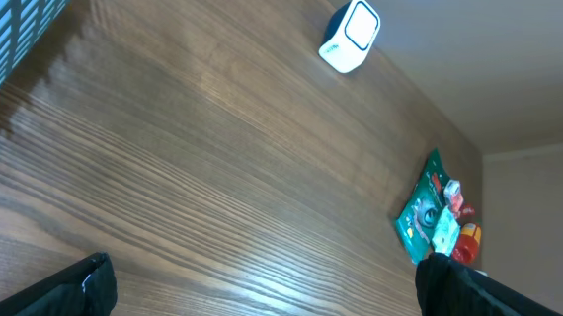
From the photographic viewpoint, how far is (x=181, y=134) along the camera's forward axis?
1.500 ft

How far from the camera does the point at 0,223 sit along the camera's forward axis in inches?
12.55

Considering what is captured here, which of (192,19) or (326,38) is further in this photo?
(326,38)

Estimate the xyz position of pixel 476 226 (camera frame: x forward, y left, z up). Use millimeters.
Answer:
(901, -540, -190)

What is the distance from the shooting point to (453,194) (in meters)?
0.866

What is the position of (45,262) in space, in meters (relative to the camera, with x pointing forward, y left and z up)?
(0.336, 0.256, -0.113)

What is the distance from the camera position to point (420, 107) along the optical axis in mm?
895

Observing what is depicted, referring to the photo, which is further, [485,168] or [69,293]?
[485,168]

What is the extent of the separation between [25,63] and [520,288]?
1.174 meters

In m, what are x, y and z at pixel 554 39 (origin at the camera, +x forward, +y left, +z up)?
(0.674, -0.563, 0.246)

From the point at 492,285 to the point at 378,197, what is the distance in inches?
26.26

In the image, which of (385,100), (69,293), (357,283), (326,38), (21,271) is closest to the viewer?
(69,293)

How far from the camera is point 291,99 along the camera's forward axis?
603 millimetres

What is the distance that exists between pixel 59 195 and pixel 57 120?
0.286 ft

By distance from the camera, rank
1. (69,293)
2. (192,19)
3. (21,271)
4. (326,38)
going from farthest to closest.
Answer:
(326,38) → (192,19) → (21,271) → (69,293)

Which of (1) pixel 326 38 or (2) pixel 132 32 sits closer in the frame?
(2) pixel 132 32

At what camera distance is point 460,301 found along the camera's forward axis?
80 millimetres

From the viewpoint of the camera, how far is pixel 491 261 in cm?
96.0

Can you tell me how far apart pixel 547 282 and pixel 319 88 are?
0.792m

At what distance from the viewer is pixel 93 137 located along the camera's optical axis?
0.386 meters

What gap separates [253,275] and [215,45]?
370 mm

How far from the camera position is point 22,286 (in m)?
0.321

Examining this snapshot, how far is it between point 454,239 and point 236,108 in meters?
0.681
